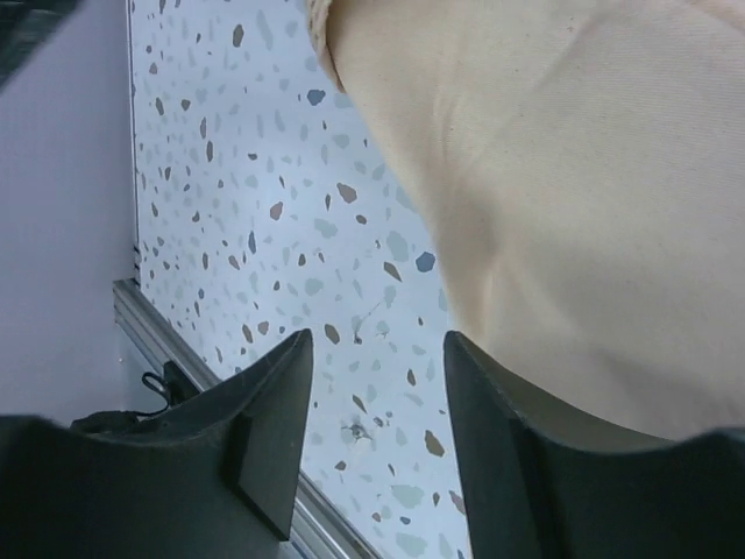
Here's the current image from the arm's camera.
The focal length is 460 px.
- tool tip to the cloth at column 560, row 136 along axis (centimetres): 4.9
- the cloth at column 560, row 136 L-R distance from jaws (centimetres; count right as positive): +5.9
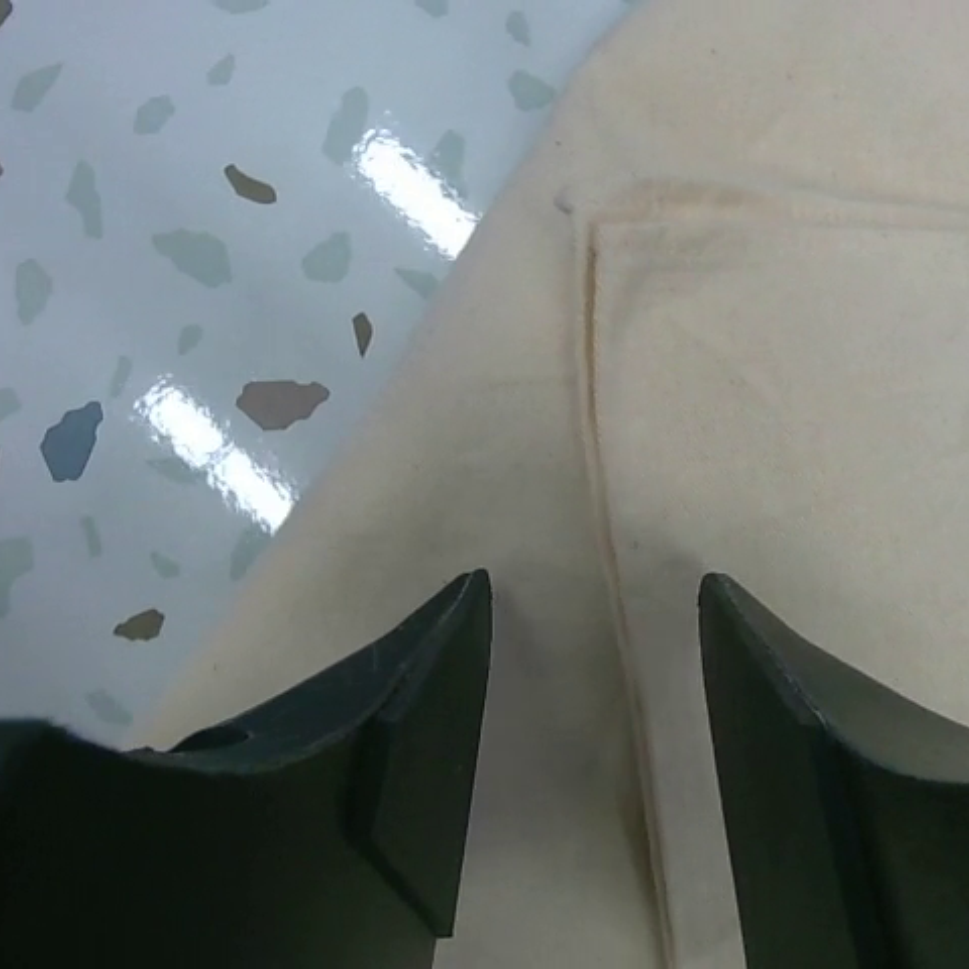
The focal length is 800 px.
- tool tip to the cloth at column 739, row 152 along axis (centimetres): 10.1
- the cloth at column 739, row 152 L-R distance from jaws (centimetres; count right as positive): +3.4
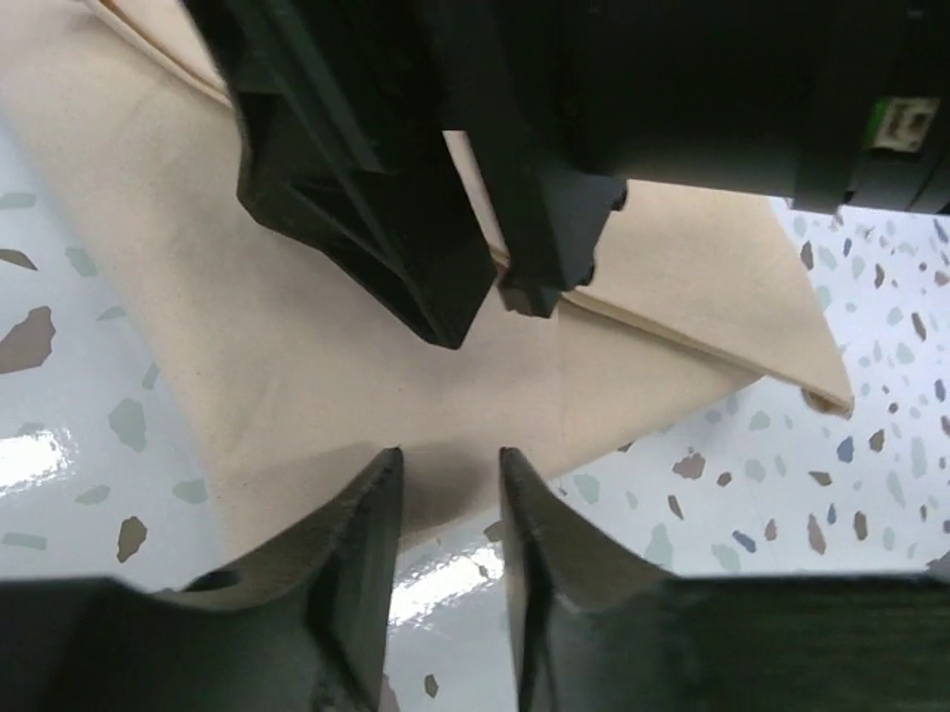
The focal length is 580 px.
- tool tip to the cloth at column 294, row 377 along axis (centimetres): 2.5
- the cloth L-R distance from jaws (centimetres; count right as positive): -4.5
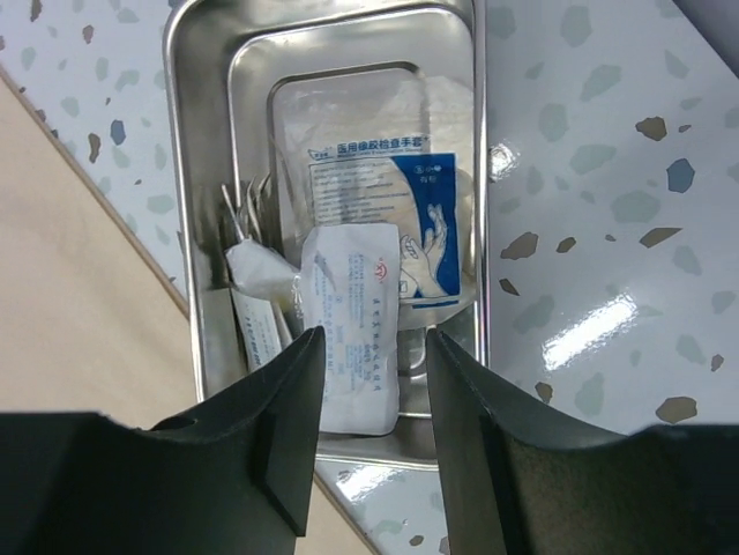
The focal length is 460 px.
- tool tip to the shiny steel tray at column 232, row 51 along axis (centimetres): 18.8
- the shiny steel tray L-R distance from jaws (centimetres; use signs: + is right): -8.3
